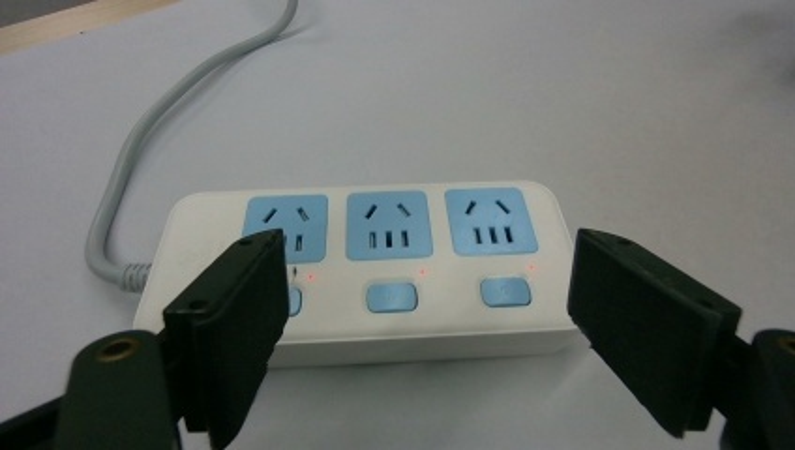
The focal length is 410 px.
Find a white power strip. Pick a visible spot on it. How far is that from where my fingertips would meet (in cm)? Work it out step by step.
Where the fingertips would meet: pixel (432, 252), depth ≈ 11.4 cm
White power strip: pixel (428, 265), depth ≈ 15.8 cm
Forward = object depth - fingertip depth = 15.8 - 11.4 = 4.4 cm
Right of the fingertips ≈ 0.2 cm
Down from the fingertips ≈ 0.8 cm
Distance = √(forward² + right² + down²) = √(4.4² + 0.2² + 0.8²) = 4.5 cm
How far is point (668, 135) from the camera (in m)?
0.250
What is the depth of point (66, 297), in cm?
17.9
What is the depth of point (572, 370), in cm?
16.4
